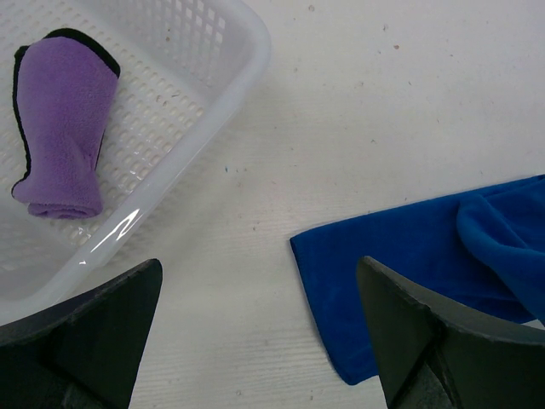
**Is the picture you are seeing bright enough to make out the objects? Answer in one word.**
Yes

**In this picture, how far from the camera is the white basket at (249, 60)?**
9.3 inches.

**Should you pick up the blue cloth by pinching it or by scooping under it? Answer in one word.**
Pinching

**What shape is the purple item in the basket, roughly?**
A rounded, elongated bundle

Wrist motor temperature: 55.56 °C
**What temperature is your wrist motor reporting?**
55.56 °C

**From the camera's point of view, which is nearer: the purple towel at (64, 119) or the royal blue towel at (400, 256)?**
The purple towel.

